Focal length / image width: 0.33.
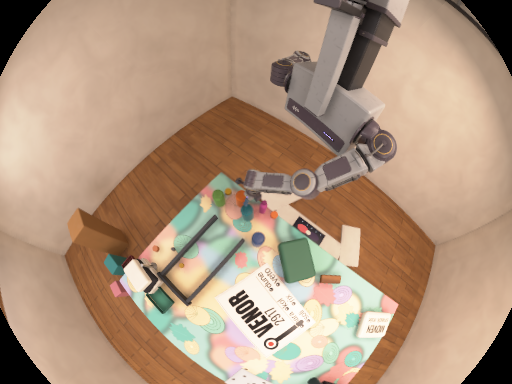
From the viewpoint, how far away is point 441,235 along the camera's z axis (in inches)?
56.41

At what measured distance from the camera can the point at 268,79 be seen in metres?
1.969

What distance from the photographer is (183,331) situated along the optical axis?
2.073 feet

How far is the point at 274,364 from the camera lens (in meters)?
0.572

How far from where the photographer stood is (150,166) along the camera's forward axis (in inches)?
76.00

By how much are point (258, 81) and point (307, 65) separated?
2056 millimetres

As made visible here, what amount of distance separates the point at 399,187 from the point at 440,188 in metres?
0.625

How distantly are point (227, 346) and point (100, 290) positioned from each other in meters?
1.828

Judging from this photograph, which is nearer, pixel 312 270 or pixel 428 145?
pixel 312 270

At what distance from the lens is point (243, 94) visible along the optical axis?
247.8cm

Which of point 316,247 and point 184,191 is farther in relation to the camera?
point 184,191

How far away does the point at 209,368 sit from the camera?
535mm

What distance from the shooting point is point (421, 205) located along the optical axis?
5.093ft

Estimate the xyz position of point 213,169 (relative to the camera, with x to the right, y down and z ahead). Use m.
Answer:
(-0.504, -0.267, 1.953)

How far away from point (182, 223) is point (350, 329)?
1.206 metres

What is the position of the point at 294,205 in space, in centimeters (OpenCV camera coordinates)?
(42.0, 14.7, 180.9)

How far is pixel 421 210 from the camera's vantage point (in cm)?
158.9

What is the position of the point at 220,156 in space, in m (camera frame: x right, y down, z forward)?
(-0.442, -0.442, 2.044)

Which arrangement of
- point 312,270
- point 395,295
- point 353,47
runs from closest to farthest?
point 353,47
point 312,270
point 395,295

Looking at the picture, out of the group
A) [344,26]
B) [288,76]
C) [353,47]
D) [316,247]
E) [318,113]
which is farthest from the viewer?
[316,247]

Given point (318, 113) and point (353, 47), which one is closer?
point (353, 47)

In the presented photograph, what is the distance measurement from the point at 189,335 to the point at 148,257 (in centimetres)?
50.3

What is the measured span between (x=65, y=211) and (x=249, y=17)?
10.873 ft
